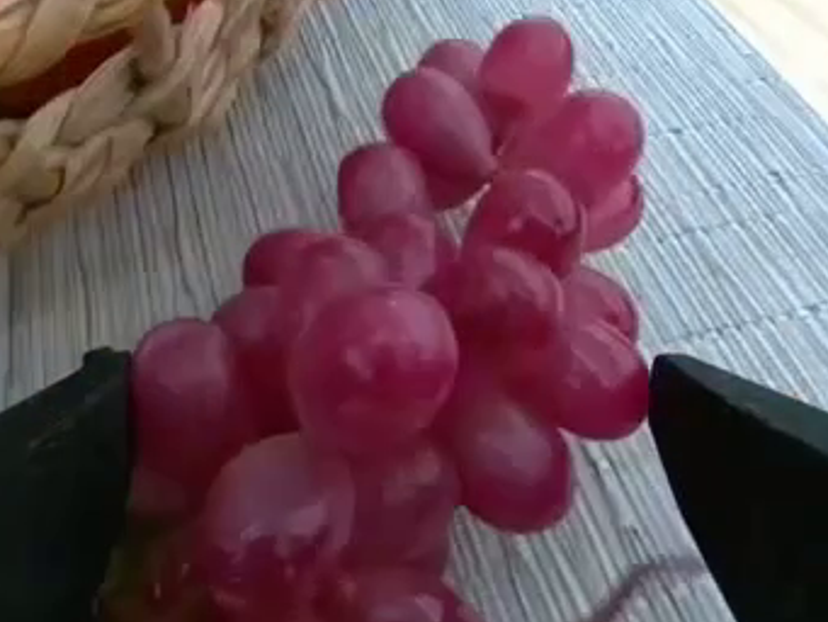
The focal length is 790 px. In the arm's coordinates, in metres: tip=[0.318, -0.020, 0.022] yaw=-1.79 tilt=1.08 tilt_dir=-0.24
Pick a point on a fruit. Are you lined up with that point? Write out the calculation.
Fruit: at (372, 355)
Where the gripper would land if it went straight down: (409, 380)
Gap right in the picture ≈ -0.007 m
Gap up in the picture ≈ -0.009 m (measured in the arm's xy plane; from this camera angle, the point appears above the landing spot)
Picture right, in the arm's axes = (cos(yaw), sin(yaw)) = (cos(-1.79), sin(-1.79)) = (-0.217, -0.976)
Picture up, in the arm's axes = (-sin(yaw), cos(yaw)) = (0.976, -0.217)
Move = gap right · picture right + gap up · picture up = -0.007 · (-0.217, -0.976) + (-0.009) · (0.976, -0.217) = (-0.007, 0.009) m
Goal = tip + move = (0.318, -0.020) + (-0.007, 0.009) = (0.311, -0.011) m
Length of the move = √((-0.007)² + 0.009²) = 0.011 m
Lined up (within 0.02 m)? 0.011 < 0.02, so yes
